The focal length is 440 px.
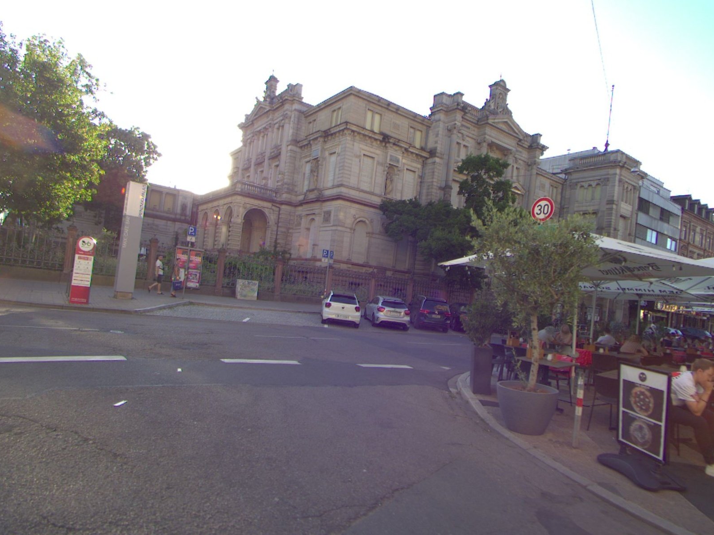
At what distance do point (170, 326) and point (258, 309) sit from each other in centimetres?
865

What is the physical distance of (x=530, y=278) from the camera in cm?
569

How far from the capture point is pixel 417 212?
34.4m

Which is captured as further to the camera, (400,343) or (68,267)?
(68,267)

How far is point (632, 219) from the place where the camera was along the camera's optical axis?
1967 inches

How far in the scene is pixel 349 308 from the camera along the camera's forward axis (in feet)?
62.9

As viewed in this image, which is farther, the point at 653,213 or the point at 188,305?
the point at 653,213

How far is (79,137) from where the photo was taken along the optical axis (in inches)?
788

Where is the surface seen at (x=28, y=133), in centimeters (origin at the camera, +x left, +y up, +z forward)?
(1587, 624, 2116)

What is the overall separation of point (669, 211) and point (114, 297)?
6259cm

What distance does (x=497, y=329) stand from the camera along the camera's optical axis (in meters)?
9.82

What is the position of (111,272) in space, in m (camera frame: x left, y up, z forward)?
(11.48, -0.21, 20.39)

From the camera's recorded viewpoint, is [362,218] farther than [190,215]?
No

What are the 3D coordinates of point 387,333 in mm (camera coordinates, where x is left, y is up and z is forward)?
(-1379, -2928, 20089)

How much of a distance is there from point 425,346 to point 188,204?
61070 mm

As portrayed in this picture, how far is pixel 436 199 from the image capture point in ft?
128

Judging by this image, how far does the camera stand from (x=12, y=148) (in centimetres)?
1839

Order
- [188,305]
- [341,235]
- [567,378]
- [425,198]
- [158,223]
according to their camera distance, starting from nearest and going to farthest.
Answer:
[567,378] < [188,305] < [341,235] < [425,198] < [158,223]

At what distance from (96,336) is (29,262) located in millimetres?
13828

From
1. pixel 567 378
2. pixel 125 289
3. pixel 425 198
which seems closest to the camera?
pixel 567 378

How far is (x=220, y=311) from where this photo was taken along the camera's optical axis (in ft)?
63.9

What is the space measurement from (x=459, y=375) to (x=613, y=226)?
149ft

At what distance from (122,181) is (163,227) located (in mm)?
13161
